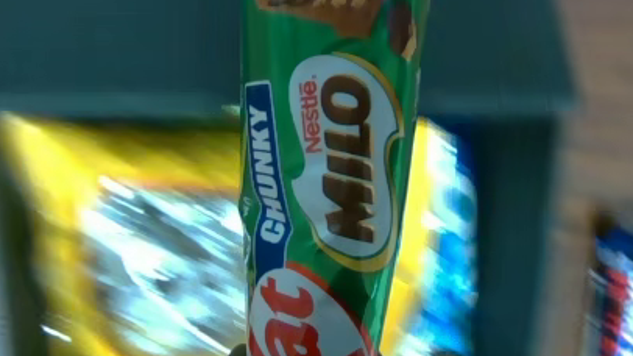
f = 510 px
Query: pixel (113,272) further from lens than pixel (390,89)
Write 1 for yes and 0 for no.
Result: 1
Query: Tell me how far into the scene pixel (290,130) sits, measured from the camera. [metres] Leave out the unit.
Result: 0.064
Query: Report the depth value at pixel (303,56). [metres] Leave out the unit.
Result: 0.062
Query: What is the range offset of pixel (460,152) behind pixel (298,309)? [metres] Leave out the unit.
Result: 0.157
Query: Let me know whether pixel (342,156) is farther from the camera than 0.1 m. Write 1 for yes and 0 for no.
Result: 0
